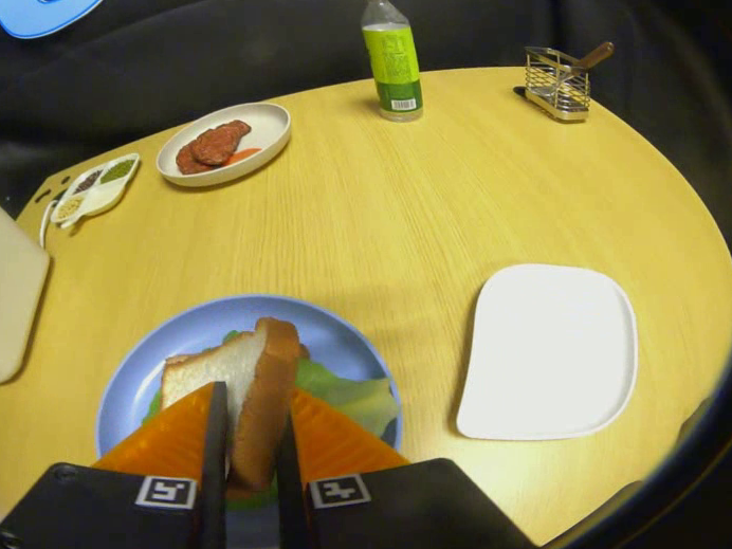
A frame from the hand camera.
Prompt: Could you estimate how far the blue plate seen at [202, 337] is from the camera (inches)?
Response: 9.0 inches.

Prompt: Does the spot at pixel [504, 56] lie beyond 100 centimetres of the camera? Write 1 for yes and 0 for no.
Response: 0

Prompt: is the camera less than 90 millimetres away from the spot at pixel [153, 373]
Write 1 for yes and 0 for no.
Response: 0

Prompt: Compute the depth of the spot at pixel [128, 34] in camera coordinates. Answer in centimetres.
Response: 36.5 centimetres.

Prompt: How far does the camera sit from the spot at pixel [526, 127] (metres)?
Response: 0.400 metres.

